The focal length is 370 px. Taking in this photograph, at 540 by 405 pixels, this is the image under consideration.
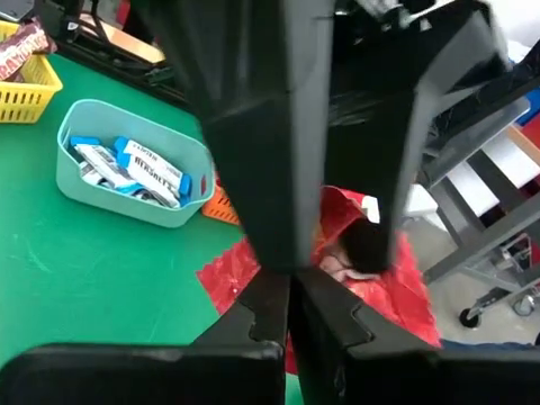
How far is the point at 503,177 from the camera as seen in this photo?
95.58 inches

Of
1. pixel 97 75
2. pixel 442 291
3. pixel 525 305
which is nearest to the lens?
pixel 97 75

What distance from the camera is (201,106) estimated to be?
0.280 ft

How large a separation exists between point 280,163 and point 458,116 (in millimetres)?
675

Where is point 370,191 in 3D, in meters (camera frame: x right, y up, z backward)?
(0.031, 0.003, -0.116)

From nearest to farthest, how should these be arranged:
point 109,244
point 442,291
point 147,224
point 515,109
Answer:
1. point 109,244
2. point 147,224
3. point 515,109
4. point 442,291

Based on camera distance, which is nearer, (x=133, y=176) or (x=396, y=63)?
(x=396, y=63)

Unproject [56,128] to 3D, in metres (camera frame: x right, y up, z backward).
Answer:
(-0.237, 0.082, -0.386)

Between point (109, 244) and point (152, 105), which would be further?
point (152, 105)

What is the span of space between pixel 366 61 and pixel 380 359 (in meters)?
0.110

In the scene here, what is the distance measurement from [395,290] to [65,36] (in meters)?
0.546

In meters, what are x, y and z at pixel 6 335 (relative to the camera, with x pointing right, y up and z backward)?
(-0.182, -0.092, -0.235)

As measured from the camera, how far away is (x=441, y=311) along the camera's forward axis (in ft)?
7.257

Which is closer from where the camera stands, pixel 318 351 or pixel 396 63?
pixel 318 351

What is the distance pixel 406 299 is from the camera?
0.387 ft

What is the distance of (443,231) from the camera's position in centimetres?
275.7

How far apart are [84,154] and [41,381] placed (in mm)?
366

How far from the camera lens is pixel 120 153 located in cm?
36.7

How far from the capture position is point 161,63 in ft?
1.732

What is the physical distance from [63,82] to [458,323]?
240.3 cm

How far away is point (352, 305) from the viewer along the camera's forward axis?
7.3cm

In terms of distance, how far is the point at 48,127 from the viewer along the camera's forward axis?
0.380 metres

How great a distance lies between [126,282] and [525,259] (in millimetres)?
2520
